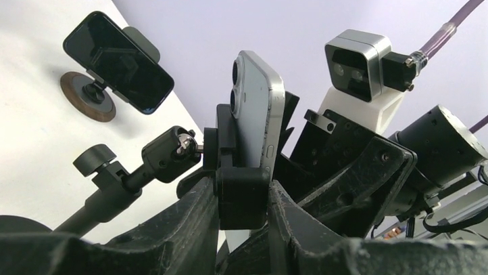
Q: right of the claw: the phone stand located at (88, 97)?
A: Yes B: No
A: B
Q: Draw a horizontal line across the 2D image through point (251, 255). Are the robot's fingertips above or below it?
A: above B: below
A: A
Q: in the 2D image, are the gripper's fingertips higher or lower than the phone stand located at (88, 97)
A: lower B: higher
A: A
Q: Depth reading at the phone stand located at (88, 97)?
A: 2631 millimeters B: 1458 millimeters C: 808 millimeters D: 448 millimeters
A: D
